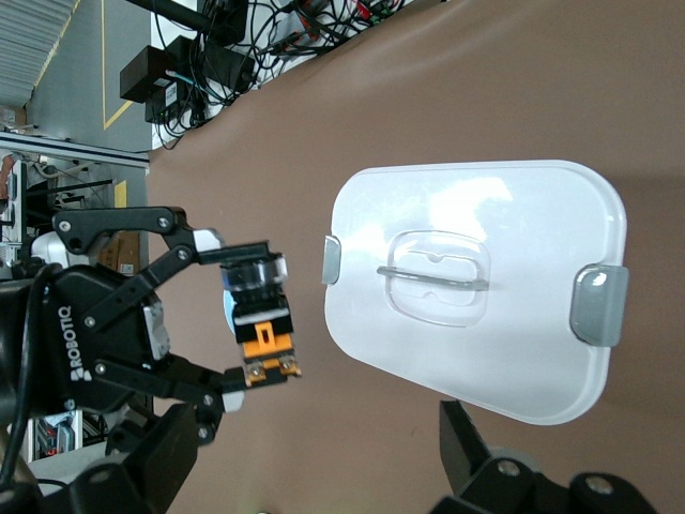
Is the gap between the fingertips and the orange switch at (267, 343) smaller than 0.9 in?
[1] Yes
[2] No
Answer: [2] No
